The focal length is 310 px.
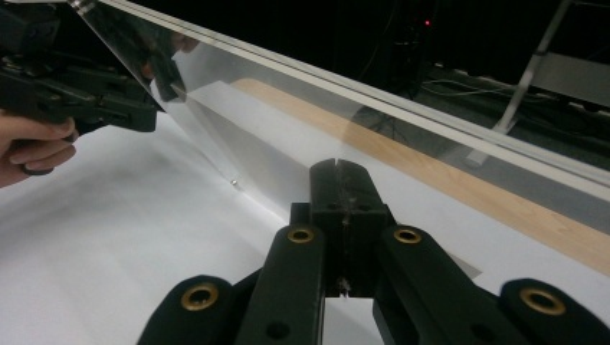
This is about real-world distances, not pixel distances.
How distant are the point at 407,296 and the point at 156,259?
0.30m

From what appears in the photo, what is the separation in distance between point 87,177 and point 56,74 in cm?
18.0

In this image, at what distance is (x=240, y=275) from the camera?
291 mm

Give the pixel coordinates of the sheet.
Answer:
[324,114]

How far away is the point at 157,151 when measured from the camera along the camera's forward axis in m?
0.43

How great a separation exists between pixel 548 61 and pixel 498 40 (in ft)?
1.85

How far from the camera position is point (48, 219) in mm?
341

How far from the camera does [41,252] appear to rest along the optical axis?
0.31 meters

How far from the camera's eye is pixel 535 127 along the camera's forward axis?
1604mm

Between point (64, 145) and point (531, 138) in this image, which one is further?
point (531, 138)

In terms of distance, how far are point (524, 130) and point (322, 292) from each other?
6.256 feet

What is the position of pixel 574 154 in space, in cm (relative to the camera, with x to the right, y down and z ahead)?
(126.0, -8.2, 144.6)

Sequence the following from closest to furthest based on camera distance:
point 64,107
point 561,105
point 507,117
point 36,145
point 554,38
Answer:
point 64,107 < point 36,145 < point 554,38 < point 507,117 < point 561,105

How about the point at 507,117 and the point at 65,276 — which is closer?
the point at 65,276

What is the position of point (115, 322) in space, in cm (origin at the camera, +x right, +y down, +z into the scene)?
(-15.8, 12.6, 25.9)

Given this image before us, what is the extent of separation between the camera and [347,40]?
152.3 centimetres

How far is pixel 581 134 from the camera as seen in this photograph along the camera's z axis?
1557mm

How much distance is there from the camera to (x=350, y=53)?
1557 mm
